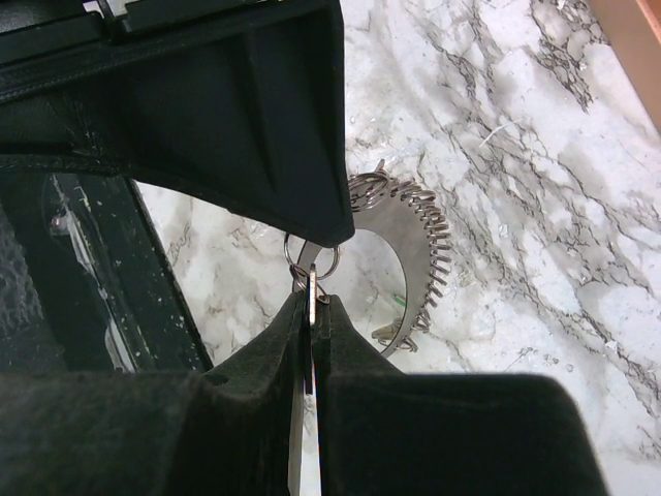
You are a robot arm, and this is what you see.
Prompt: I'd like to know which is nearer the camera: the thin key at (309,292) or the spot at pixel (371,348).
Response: spot at pixel (371,348)

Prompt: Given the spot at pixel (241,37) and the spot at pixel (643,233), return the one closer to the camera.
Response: spot at pixel (241,37)

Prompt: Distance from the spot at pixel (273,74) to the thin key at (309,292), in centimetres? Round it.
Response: 7

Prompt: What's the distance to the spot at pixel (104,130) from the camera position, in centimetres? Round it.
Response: 9

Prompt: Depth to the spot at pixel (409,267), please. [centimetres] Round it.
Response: 19

